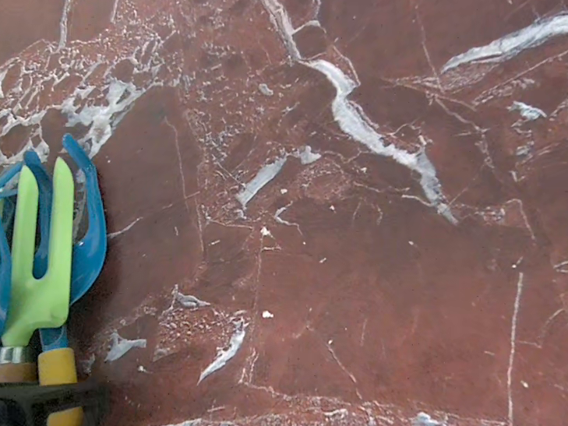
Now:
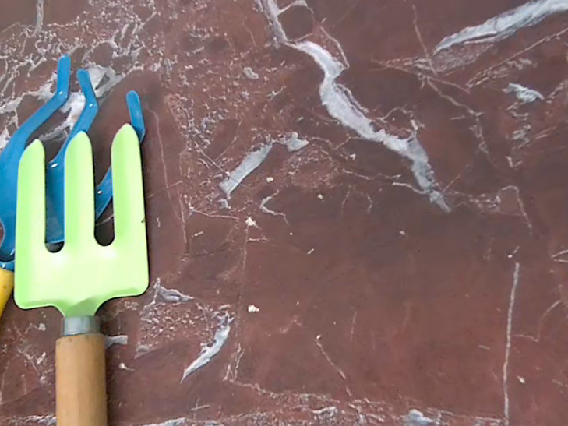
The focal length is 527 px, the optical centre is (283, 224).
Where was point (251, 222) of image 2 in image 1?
[265, 231]
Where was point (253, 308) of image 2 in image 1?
[267, 314]
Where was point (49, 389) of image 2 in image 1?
hidden
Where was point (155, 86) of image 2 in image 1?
[174, 101]
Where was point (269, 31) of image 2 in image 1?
[283, 50]
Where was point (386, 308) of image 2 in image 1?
[395, 314]
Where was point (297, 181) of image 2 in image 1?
[310, 193]
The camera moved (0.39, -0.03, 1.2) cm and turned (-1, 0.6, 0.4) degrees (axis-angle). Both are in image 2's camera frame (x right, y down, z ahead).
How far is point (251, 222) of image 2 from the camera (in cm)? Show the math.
In image 1: (265, 231)
Lens distortion: small
Corrected for the turn = (265, 231) rotated by (1, -0.6, -0.4) degrees = (259, 222)
Disparity in x = 259 - 251 = 8 px, too small to triangulate
Depth ~ 26.4 cm
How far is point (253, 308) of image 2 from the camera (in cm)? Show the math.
In image 1: (267, 314)
Lens distortion: small, but non-square pixels can throw off triangulation
Depth ~ 25.4 cm
